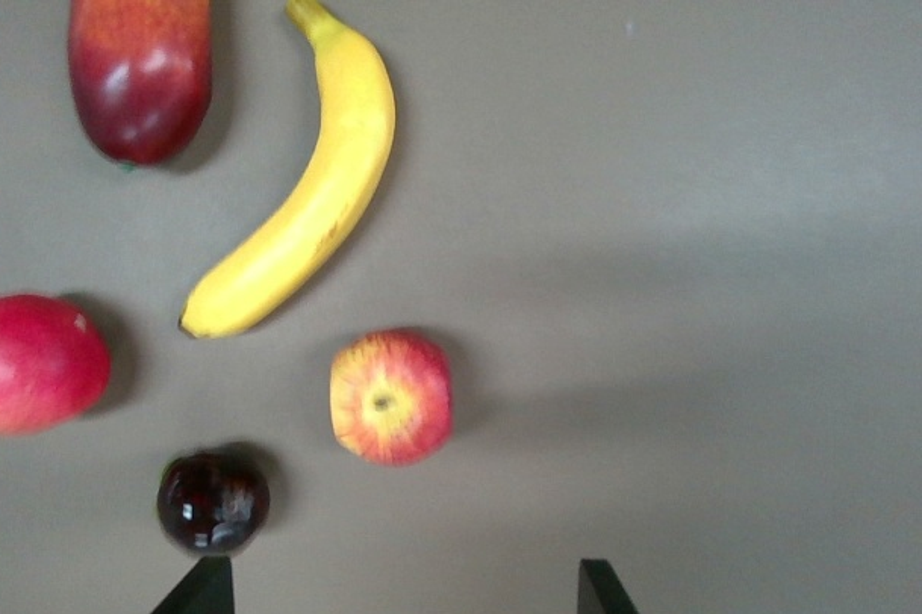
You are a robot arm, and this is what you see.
[request] If this photo were flipped left-to-right, on which side would the banana appear, right or left?
[reply] right
[request] Sweeping left in the camera image, does the gripper travel toward or away from the banana?
[reply] toward
